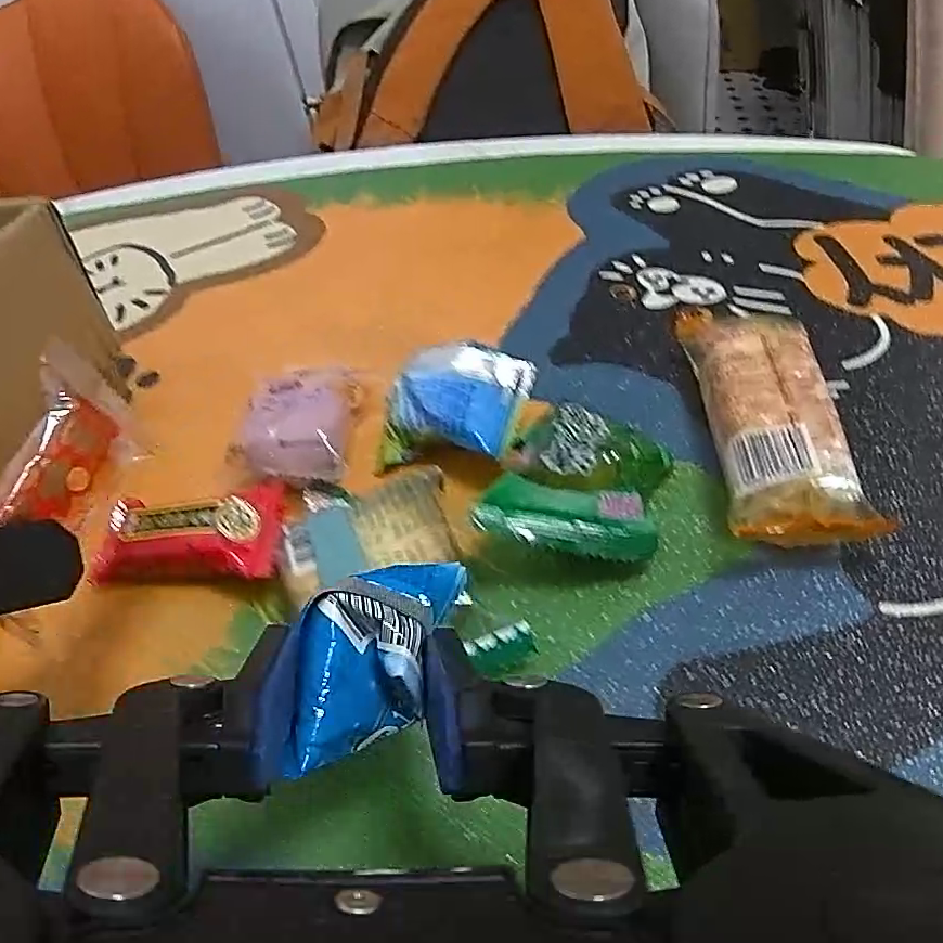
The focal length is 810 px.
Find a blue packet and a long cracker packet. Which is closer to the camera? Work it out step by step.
Blue packet: at (463, 395), depth ≈ 26.1 cm
Long cracker packet: at (788, 467), depth ≈ 20.6 cm
Comparison: 20.6 < 26.1
Closer: long cracker packet
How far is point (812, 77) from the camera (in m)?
1.456
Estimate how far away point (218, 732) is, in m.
0.095
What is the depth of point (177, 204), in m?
0.523
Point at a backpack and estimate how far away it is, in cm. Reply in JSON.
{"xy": [505, 47], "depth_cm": 68.7}
